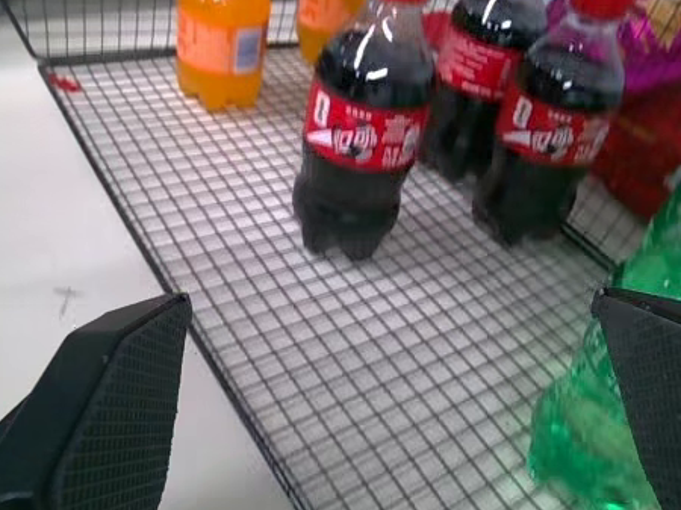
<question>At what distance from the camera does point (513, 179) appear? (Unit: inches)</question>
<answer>13.9 inches</answer>
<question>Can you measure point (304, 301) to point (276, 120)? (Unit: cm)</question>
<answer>18.3 centimeters</answer>
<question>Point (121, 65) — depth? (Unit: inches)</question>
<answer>18.2 inches</answer>
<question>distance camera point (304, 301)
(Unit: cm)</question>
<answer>31.3 centimeters</answer>
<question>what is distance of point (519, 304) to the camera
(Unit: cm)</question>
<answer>34.7 centimeters</answer>
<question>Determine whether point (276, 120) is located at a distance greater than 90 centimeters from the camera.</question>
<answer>Nope</answer>
